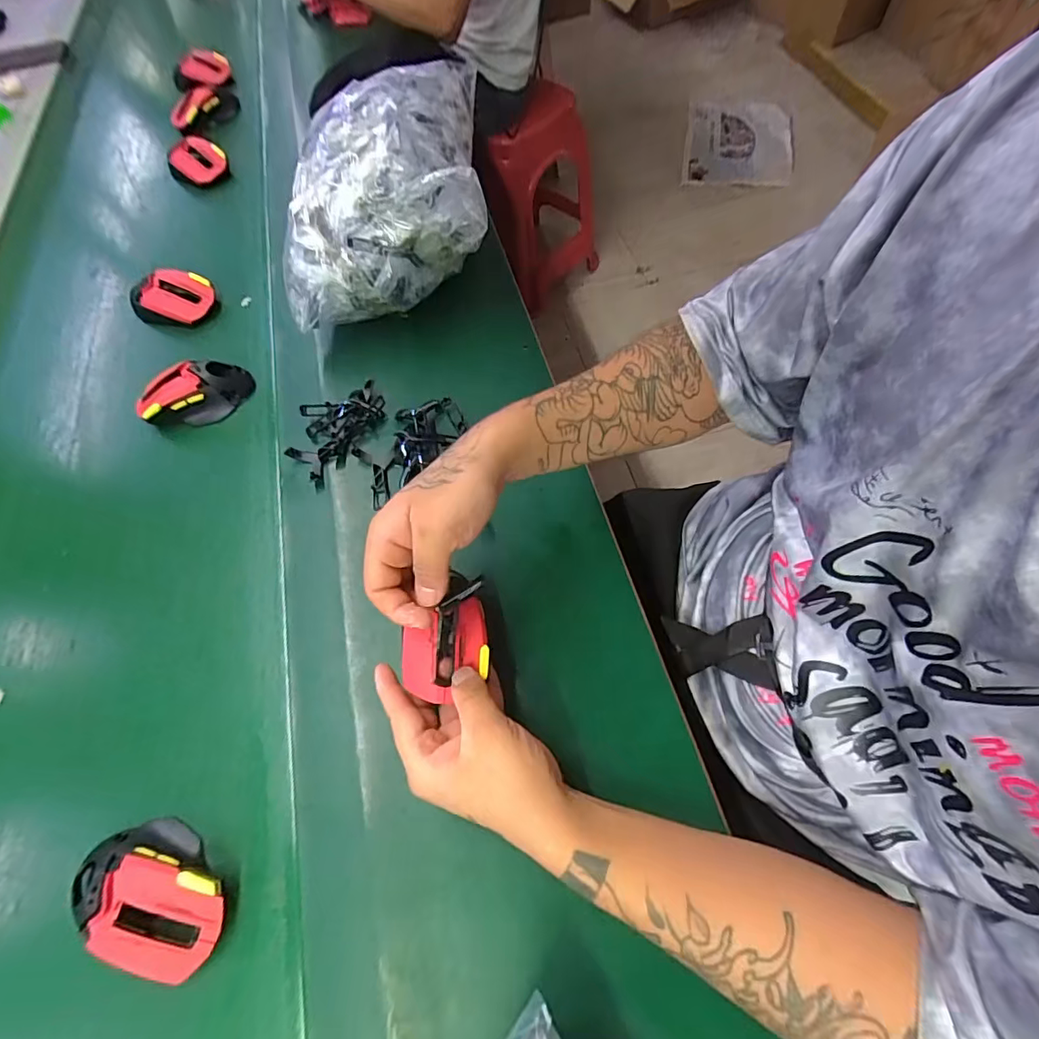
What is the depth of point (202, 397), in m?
0.54
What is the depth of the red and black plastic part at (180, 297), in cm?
63.7
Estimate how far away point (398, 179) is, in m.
0.51
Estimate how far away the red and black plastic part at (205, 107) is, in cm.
84.6
